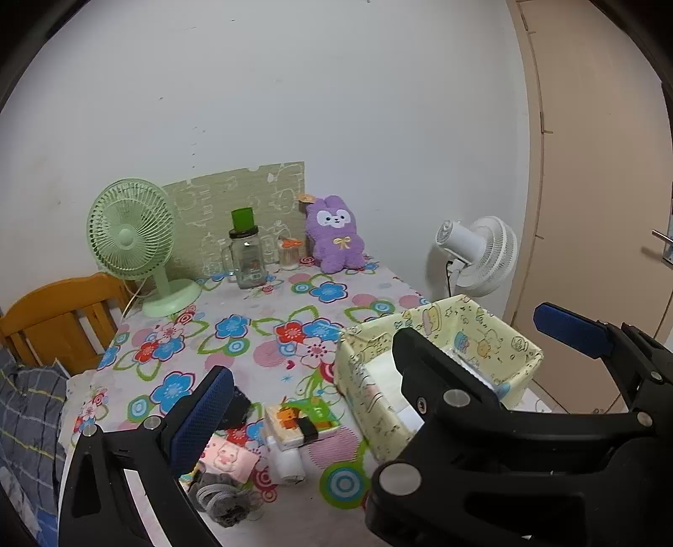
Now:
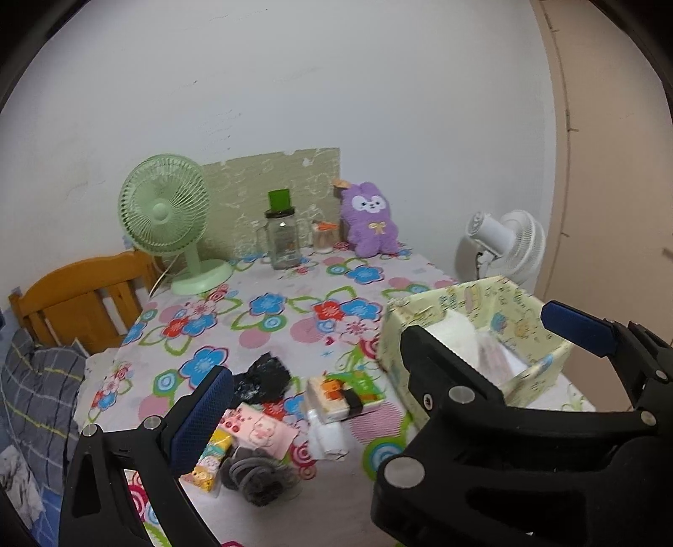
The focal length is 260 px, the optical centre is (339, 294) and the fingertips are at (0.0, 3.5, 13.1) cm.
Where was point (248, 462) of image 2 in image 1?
[211, 487]
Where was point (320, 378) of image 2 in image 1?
[277, 407]
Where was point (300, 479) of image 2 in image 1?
[262, 502]
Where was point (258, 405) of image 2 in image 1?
[222, 431]
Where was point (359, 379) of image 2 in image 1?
[314, 407]
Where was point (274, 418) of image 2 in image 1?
[236, 444]
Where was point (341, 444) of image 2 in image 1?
[298, 469]
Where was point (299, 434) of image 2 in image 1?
[260, 459]
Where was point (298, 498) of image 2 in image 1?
[260, 520]
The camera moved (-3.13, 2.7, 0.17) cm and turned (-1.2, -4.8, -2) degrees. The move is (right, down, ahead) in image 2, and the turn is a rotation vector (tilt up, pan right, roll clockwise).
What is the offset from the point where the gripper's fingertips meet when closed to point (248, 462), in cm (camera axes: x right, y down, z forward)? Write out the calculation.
Same point in image 1: (211, 487)
Lens distortion: too large to triangulate
Estimated depth ≈ 18.2 cm
Right of the camera ≈ -8.0 cm
Down from the camera ≈ 14.6 cm
Offset = (right, down, depth) − fingertips = (-8.0, 14.6, 18.2) − (0.0, 3.5, 13.1) = (-8.0, 11.1, 5.1) cm
Would the fingertips close on that exact spot? no
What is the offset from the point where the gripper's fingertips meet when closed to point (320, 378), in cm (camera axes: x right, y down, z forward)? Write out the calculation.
Same point in image 1: (277, 407)
Lens distortion: too large to triangulate
Estimated depth ≈ 27.0 cm
Right of the camera ≈ -2.0 cm
Down from the camera ≈ 9.1 cm
Offset = (right, down, depth) − fingertips = (-2.0, 9.1, 27.0) − (0.0, 3.5, 13.1) = (-2.0, 5.6, 13.9) cm
Would the fingertips close on that exact spot? no
